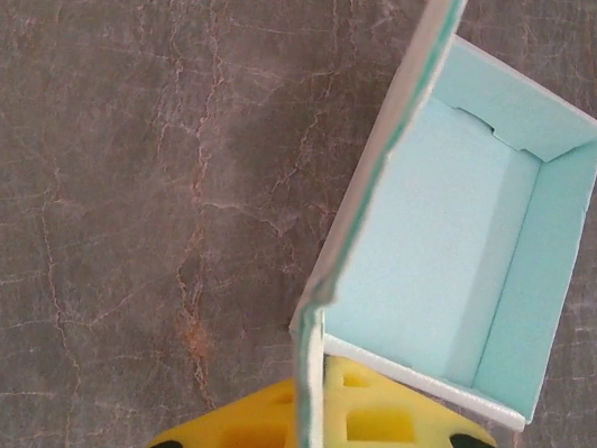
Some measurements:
(1) Can you tell me whether the mint paper box seen at x=451, y=234 or the spot at pixel x=519, y=420 is closer to the camera?
Solution: the spot at pixel x=519, y=420
(2) Can you tell me whether the spot at pixel x=236, y=336 or the spot at pixel x=517, y=144 is closer to the camera?
Solution: the spot at pixel x=236, y=336
(3) Can you tell me whether the spot at pixel x=45, y=78 or the spot at pixel x=471, y=30 is closer to the camera?
Solution: the spot at pixel x=45, y=78
(4) What's the as-the-crow-flies distance from the mint paper box seen at x=451, y=234 to the spot at pixel x=519, y=420?
Solution: about 9.1 centimeters
(5) How long would a straight line from the spot at pixel x=471, y=30 to the spot at pixel x=211, y=133 be?
Solution: about 16.4 centimeters
(6) How far is the spot at pixel x=507, y=161 from where the picture was taken?
Solution: about 24.0 centimeters
(7) Is distance camera to the spot at pixel x=211, y=133 smaller than 10 centimeters?
Solution: no
(8) Can you estimate how far the spot at pixel x=507, y=161 is from the spot at pixel x=45, y=78?
Solution: about 23.5 centimeters
